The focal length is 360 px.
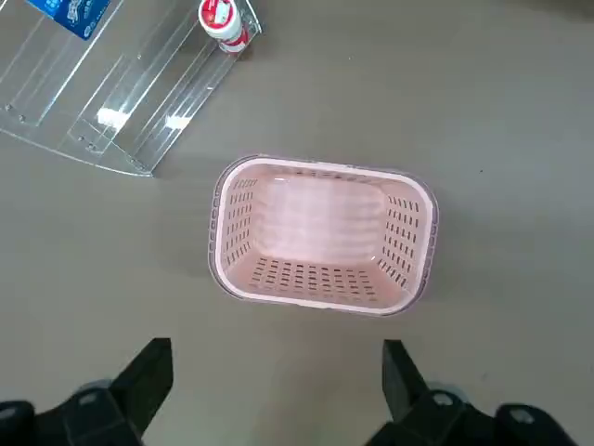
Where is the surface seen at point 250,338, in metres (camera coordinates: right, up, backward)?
(-0.093, -0.212, -0.692)

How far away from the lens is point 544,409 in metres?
0.71

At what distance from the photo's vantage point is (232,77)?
2.023 feet

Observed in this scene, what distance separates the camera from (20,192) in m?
0.65

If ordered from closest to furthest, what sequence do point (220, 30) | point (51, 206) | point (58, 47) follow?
point (220, 30), point (58, 47), point (51, 206)

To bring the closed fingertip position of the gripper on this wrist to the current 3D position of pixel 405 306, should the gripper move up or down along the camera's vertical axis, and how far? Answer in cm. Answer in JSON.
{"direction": "down", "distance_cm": 5.6}

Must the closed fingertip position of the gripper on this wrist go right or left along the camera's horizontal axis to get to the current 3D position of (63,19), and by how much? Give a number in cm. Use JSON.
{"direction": "left", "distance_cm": 23.9}

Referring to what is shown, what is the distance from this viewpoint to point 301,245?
0.66 metres

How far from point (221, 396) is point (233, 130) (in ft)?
1.68

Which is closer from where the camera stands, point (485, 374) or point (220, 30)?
point (220, 30)

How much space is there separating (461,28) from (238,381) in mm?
756

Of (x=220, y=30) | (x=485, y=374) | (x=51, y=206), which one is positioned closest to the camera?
(x=220, y=30)

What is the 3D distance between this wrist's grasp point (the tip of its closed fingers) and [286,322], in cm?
54.6

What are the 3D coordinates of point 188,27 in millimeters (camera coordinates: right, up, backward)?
(-183, 336, -597)

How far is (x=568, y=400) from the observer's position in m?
0.70

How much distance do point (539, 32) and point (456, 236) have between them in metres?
0.37

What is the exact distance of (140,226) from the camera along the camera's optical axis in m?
0.66

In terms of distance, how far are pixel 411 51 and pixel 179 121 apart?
41.5 centimetres

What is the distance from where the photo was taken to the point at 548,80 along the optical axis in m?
0.61

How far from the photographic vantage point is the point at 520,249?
658 millimetres

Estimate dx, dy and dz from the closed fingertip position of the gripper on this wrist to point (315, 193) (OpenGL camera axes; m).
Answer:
(0.038, 0.112, -0.485)

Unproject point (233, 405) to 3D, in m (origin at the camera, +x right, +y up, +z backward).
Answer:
(-0.130, -0.354, -0.715)

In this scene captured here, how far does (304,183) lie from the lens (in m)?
0.64

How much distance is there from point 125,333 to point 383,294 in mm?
499

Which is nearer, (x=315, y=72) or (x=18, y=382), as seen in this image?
(x=315, y=72)

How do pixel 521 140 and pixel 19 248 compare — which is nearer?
pixel 521 140

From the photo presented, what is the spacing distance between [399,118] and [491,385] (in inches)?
21.41
